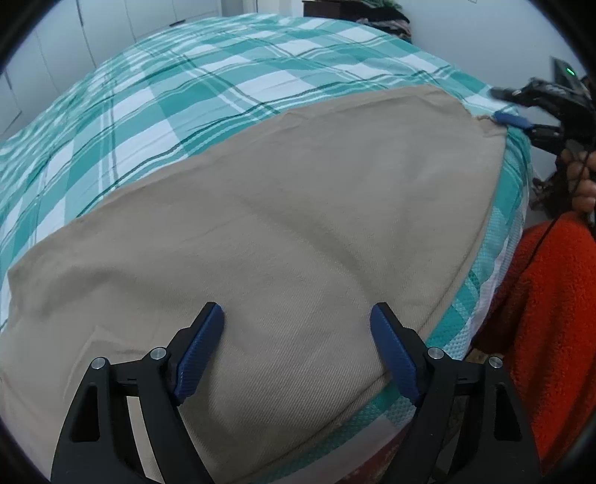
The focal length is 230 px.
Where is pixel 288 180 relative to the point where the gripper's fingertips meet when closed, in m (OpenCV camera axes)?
(-0.004, -0.076, 0.011)

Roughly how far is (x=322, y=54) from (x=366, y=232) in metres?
0.398

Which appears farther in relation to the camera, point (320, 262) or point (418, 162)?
point (418, 162)

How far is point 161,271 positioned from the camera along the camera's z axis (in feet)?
0.377

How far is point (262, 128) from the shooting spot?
0.172 m

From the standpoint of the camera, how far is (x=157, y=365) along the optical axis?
6.3 centimetres

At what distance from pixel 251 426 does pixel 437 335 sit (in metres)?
0.104

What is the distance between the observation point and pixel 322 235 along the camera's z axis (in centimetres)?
12.5

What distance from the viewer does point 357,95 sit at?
21.2 centimetres

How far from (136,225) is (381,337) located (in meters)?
0.165

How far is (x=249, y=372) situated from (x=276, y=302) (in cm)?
3.7

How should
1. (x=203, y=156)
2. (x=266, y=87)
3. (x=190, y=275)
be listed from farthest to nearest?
1. (x=266, y=87)
2. (x=203, y=156)
3. (x=190, y=275)

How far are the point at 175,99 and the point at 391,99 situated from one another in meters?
0.282

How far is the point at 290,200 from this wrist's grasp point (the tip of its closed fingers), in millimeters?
62

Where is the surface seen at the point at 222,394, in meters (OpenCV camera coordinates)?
(-0.034, 0.070, 0.088)

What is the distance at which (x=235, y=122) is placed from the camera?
20.1cm

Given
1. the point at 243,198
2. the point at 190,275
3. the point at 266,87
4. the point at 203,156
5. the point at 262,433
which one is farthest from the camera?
the point at 266,87

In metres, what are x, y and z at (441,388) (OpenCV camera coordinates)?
(0.047, 0.046, 0.052)

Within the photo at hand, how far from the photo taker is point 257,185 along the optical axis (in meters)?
0.140

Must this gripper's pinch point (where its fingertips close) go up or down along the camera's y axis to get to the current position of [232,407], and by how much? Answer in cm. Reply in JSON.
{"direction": "down", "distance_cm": 4.0}

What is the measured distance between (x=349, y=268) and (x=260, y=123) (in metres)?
0.144

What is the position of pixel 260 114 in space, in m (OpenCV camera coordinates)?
(-0.035, -0.135, 0.205)

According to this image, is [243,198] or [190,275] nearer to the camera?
[190,275]

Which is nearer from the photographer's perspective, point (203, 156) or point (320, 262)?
point (320, 262)

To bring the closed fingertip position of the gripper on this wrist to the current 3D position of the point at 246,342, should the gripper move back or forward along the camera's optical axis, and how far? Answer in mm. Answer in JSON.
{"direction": "back", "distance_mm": 31}

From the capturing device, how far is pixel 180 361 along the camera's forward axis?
0.225ft

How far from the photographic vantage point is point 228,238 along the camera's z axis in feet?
0.399
